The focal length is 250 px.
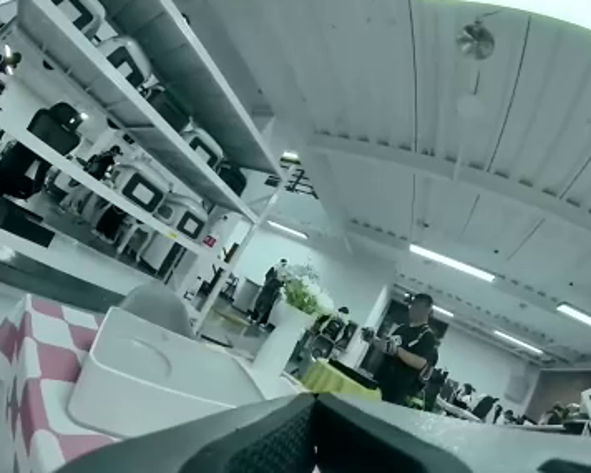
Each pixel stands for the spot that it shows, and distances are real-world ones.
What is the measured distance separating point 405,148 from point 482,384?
4751 mm

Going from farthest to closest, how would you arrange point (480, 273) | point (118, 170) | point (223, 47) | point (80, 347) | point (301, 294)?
1. point (480, 273)
2. point (223, 47)
3. point (118, 170)
4. point (301, 294)
5. point (80, 347)

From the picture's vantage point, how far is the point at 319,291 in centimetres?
73.9

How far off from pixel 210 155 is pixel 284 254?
415.3cm

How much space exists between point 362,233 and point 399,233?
2.237 feet

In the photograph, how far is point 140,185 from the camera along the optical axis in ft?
4.40

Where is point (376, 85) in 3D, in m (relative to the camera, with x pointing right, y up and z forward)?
(0.686, 1.351, 2.027)

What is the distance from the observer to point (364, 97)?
2.21m

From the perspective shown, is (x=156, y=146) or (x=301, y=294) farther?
(x=156, y=146)

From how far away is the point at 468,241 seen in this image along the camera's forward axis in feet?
10.18

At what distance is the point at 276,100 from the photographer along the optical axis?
8.101ft

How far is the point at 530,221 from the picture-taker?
2.09 m

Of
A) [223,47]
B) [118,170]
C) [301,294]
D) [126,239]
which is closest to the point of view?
[301,294]

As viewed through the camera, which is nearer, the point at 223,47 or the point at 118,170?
the point at 118,170

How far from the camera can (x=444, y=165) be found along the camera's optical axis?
7.316ft

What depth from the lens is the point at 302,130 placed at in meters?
2.90

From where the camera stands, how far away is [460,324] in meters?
4.40

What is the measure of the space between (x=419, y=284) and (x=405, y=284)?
28.8cm

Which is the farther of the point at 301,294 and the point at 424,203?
the point at 424,203

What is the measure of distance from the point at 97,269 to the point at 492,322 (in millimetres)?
5970

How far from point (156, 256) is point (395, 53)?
4244 mm

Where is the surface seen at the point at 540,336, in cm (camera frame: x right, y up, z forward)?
(486.6, -182.9, 345.5)

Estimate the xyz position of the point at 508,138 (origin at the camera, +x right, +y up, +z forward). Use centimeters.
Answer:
(170.2, 85.6, 161.9)
